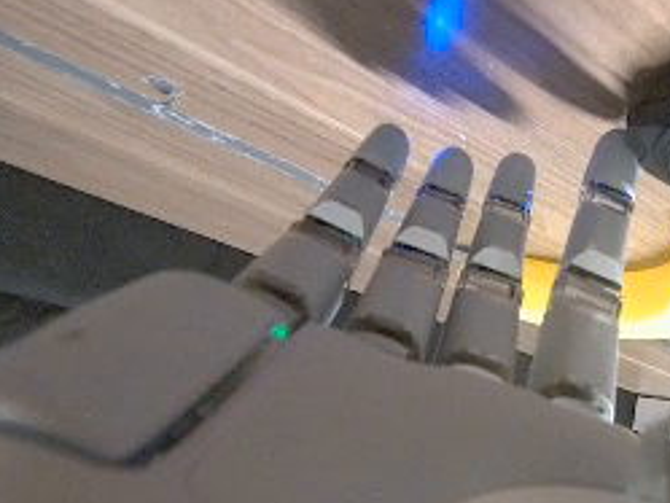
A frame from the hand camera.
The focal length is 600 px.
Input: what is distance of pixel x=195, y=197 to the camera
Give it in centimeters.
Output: It's 44.4 centimeters away.
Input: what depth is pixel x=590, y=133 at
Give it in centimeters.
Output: I'd estimate 18.7 centimeters.
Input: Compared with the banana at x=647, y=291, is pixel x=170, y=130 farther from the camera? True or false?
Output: true
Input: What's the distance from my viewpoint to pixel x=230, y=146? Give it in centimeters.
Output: Roughly 32.6 centimeters from the viewpoint.
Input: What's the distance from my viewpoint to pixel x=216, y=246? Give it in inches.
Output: Looks like 22.3 inches.
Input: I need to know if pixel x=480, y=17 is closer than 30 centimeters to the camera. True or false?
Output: true
